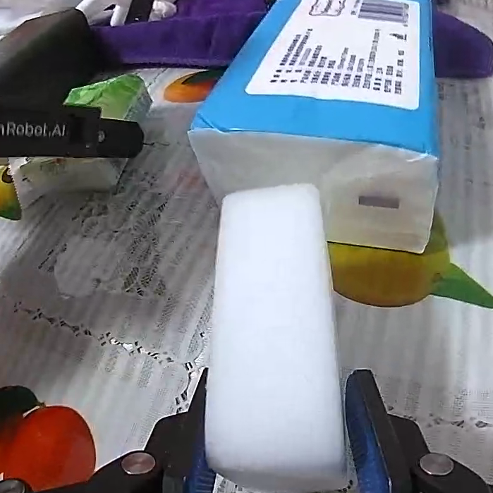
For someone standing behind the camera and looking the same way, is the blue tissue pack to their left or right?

Right

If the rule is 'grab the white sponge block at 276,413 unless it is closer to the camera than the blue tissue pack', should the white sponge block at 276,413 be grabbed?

No

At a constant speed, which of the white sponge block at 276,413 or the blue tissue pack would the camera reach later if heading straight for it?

The blue tissue pack

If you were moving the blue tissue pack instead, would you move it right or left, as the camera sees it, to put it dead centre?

Left

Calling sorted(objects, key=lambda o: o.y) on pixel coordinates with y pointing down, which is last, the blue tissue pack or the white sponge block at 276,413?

The white sponge block

